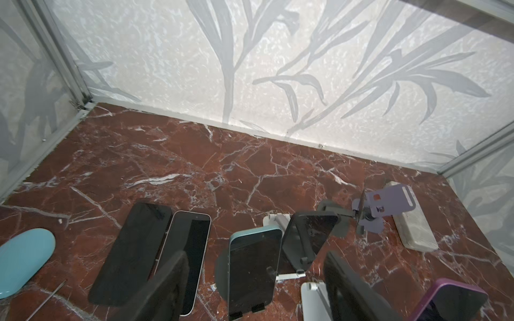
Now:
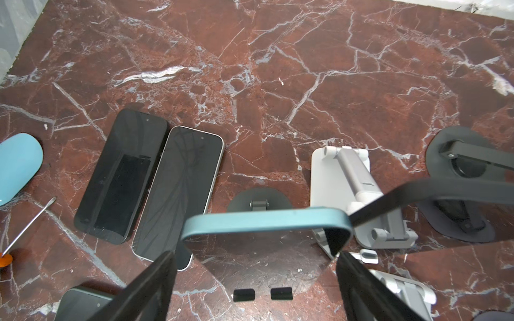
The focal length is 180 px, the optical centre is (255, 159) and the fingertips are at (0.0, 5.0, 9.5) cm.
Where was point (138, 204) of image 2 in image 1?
[149, 272]
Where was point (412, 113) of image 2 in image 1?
[306, 194]
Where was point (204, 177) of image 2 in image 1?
[199, 244]
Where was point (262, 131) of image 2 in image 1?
[233, 210]
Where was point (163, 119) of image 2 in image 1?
[167, 207]
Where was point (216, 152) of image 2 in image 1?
[206, 225]
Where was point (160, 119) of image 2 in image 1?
[166, 207]
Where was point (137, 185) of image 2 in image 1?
[148, 256]
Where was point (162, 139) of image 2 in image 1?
[168, 221]
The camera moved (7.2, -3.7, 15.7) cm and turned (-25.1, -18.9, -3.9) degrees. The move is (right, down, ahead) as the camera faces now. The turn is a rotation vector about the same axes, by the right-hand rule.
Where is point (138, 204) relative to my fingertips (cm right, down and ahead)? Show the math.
Match in image 1: (149, 272)
Lens distortion: small
Corrected for the turn = (149, 272) rotated by (25.1, 18.9, 3.9) degrees = (224, 171)
Parallax in x = 224 - 138 = 86 px
Pixels from centre = 224 - 255 = -31 px
Depth = (focal length * move right - pixels from centre * move ahead) / parallax = (180 * 7.2 - (-31) * 15.7) / 86 = (1296 - (-486.7)) / 86 = 1782.7 / 86 = 20.7 cm
Right of the camera ≈ -13.5 cm
Down from the camera ≈ 4.8 cm
From the fingertips = (right, down, depth) - fingertips = (-13.5, 4.8, 20.7) - (0.0, 5.0, 9.5) = (-13.5, -0.2, 11.2) cm
Between the fingers? no
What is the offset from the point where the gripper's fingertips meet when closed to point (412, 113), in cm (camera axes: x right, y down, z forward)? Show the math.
Match in image 1: (306, 194)
Lens distortion: small
Corrected for the turn = (306, 194) rotated by (25.1, 18.9, 3.9) degrees = (381, 119)
Parallax in x = 381 - 412 = -31 px
Pixels from centre = 381 - 255 = 126 px
Depth = (focal length * move right - pixels from centre * move ahead) / parallax = (180 * 7.2 - 126 * 15.7) / (-31) = (1296 - 1978.2) / (-31) = -682.2 / (-31) = 22.0 cm
Right of the camera ≈ 19.3 cm
Down from the camera ≈ -5.3 cm
From the fingertips = (right, down, depth) - fingertips = (19.3, -5.3, 22.0) - (0.0, 5.0, 9.5) = (19.3, -10.3, 12.5) cm
Between the fingers? no
